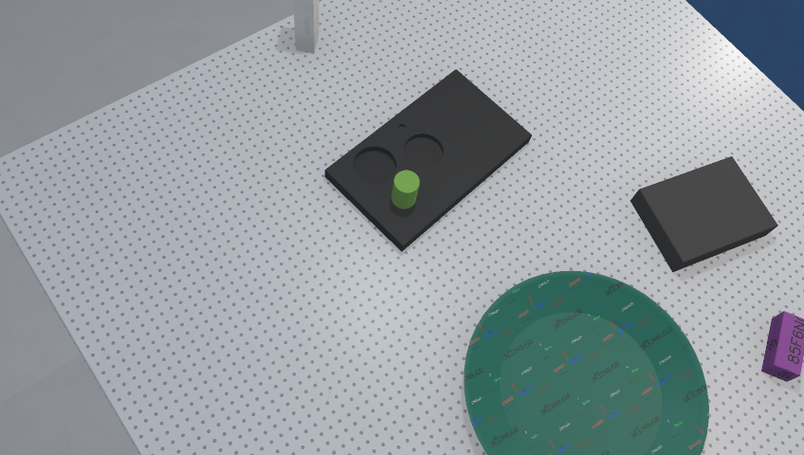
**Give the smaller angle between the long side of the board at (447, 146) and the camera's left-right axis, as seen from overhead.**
approx. 44 degrees

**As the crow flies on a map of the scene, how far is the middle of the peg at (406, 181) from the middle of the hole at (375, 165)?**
approx. 5 cm

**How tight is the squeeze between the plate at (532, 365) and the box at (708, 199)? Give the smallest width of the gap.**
approx. 5 cm

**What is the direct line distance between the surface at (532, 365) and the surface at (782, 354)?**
approx. 25 cm

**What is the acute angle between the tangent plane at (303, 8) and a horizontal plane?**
approx. 90 degrees

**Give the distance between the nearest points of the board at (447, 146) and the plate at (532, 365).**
approx. 11 cm

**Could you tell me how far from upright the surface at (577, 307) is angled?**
approx. 66 degrees

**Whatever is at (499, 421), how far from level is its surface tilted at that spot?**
approx. 25 degrees

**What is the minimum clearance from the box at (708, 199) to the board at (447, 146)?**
approx. 13 cm

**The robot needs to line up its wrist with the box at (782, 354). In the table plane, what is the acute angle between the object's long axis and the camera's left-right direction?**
approx. 67 degrees

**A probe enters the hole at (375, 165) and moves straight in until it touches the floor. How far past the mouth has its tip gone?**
approx. 1 cm

